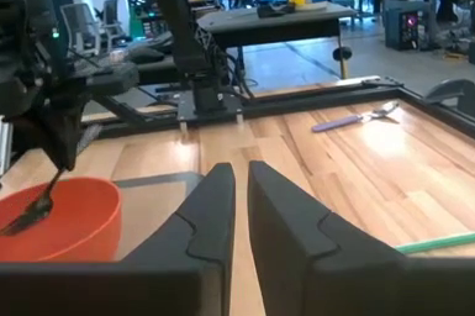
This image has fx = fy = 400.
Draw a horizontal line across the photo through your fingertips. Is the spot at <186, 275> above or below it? Below.
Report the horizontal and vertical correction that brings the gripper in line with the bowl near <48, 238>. Left: 17.8 centimeters, then down: 22.1 centimeters.
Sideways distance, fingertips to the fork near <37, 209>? Left: 18.7 centimeters.
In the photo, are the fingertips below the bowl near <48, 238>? No.
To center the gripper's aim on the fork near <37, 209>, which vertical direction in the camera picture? Down.
